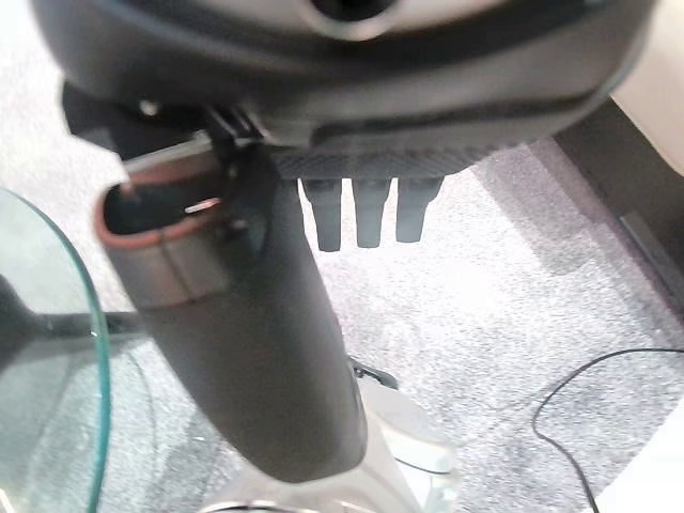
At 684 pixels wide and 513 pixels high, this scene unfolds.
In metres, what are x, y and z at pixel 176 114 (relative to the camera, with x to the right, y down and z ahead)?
(-0.026, -0.024, 0.050)

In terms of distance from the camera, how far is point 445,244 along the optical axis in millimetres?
569

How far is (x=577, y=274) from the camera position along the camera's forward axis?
1.805ft

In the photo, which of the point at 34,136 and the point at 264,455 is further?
the point at 34,136

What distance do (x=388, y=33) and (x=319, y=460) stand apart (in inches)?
3.53

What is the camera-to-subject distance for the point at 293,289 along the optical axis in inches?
2.41

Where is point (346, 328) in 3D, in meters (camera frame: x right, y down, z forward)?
(0.008, 0.104, 0.546)

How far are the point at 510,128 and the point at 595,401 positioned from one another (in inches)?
25.02

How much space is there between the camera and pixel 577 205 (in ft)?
1.892

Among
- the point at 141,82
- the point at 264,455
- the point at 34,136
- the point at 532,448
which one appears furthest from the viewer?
the point at 34,136

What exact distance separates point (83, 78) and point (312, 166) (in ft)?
0.121

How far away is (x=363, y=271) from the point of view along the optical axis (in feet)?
1.852

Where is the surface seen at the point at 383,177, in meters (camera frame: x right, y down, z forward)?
(0.009, -0.020, 0.072)

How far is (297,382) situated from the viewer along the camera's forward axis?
0.224 ft

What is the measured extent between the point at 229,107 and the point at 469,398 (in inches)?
22.42

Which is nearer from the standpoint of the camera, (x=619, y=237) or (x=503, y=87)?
(x=503, y=87)

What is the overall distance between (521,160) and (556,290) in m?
0.246

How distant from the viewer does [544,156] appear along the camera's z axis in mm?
602

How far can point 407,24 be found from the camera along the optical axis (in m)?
0.039

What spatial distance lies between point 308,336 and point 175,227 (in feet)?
0.108

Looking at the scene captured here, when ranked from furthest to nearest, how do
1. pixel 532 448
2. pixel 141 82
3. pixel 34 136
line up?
pixel 34 136 → pixel 532 448 → pixel 141 82

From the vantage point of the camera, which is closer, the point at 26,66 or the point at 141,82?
the point at 141,82

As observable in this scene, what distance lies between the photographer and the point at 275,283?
5.8 centimetres
